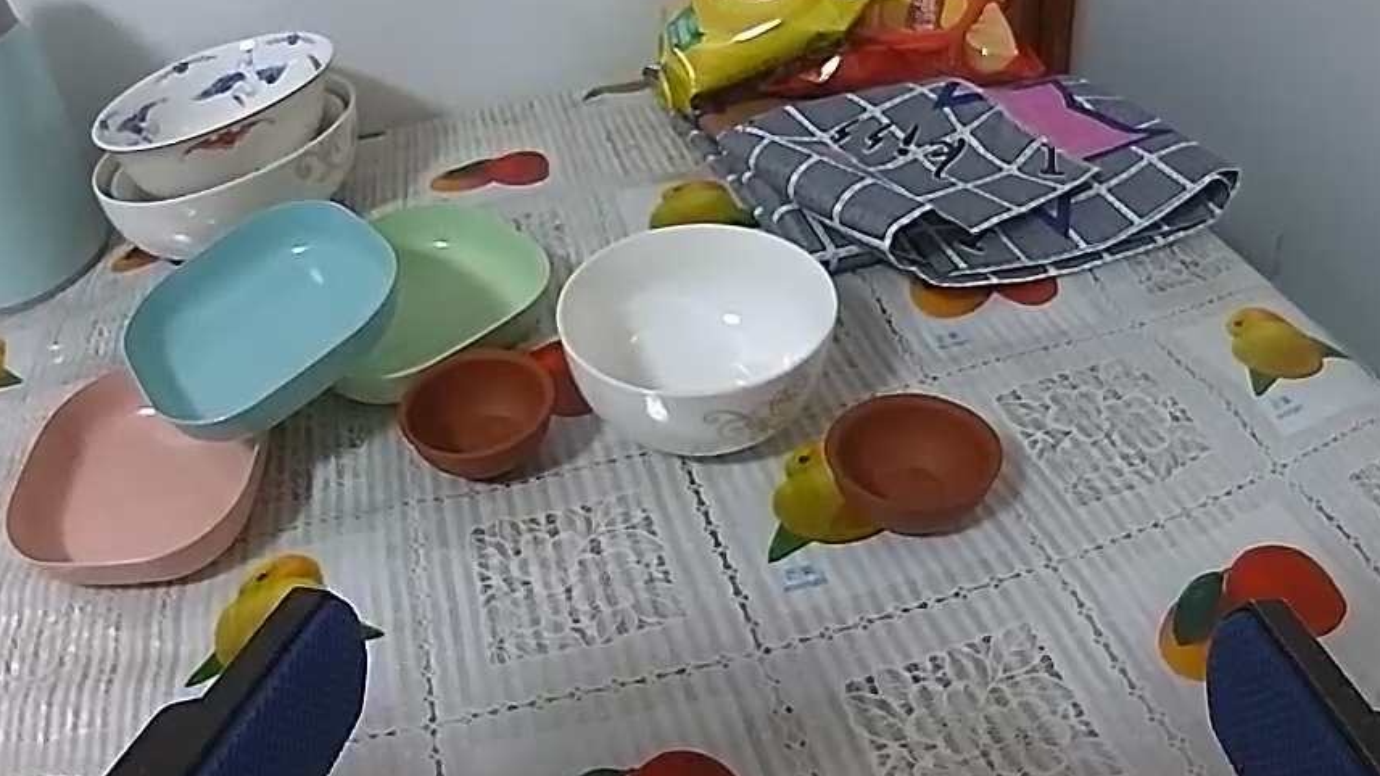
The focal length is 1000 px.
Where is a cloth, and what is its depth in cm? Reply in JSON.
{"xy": [1050, 174], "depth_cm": 56.9}
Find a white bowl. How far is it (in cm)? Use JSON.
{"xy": [691, 334], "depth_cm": 47.3}
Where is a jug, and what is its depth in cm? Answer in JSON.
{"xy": [4, 160], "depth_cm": 49.9}
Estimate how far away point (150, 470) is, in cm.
41.0
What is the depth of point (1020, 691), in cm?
33.3
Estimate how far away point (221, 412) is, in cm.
41.5
